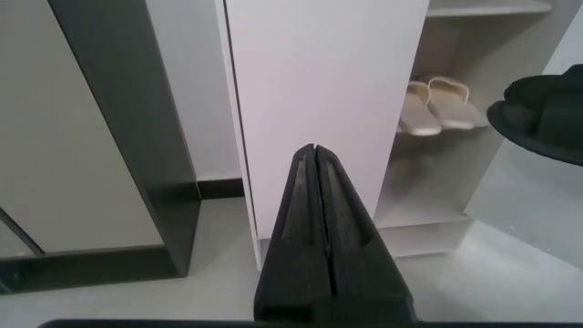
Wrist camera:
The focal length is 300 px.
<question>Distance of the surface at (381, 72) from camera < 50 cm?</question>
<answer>yep</answer>
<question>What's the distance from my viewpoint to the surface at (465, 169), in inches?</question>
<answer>Around 24.4 in.</answer>
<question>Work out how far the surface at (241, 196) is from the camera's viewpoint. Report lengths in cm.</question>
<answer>The depth is 85.2 cm.</answer>
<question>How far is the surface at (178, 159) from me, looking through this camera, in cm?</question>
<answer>Maybe 67.3 cm.</answer>
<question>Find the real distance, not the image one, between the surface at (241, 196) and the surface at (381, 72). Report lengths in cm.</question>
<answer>Looks like 57.0 cm.</answer>
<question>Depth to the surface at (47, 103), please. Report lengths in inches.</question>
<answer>Somewhere near 14.7 in.</answer>
